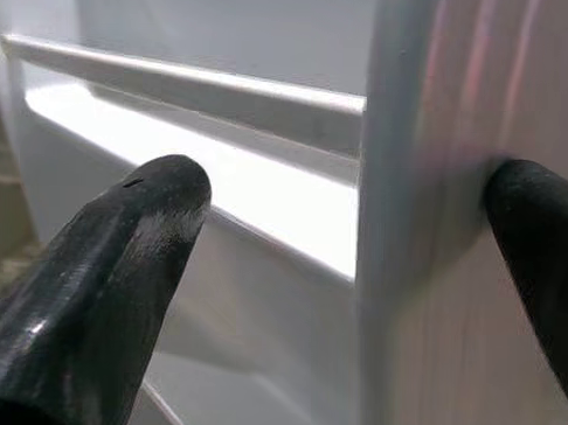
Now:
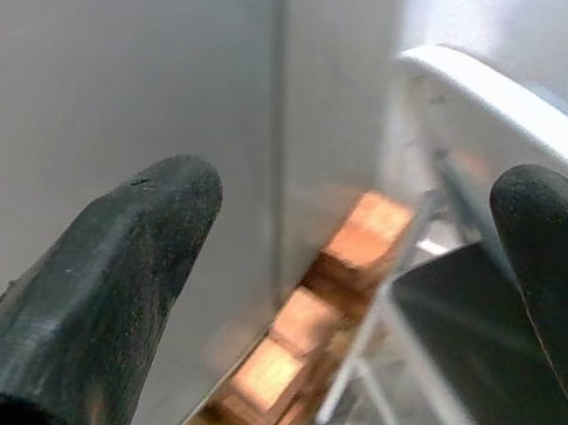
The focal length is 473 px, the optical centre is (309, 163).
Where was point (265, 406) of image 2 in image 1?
out of view
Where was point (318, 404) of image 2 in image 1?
out of view
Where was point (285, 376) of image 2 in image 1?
out of view
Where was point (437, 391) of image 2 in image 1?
out of view
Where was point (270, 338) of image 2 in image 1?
out of view
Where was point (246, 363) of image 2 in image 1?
out of view
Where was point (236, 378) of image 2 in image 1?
out of view
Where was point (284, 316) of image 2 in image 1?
out of view
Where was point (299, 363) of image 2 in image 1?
out of view
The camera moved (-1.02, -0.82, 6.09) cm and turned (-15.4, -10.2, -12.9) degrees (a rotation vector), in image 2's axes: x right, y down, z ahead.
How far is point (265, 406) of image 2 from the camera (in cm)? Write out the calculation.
In image 1: out of view, so can't triangulate
Estimated depth ≈ 66.0 cm
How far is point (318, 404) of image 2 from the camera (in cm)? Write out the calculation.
In image 1: out of view, so can't triangulate
Estimated depth ≈ 82.8 cm
